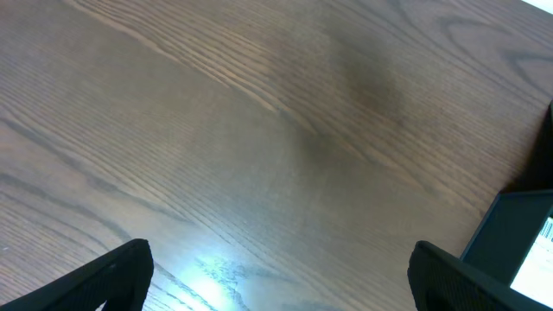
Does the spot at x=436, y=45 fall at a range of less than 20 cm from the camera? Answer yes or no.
no
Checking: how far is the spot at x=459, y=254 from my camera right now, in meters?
0.357 m
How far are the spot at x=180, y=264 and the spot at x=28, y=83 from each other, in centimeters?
33.5 cm
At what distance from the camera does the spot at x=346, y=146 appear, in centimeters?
38.3 cm
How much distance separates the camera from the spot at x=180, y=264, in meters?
0.349 m
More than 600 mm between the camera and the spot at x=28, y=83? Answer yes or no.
no
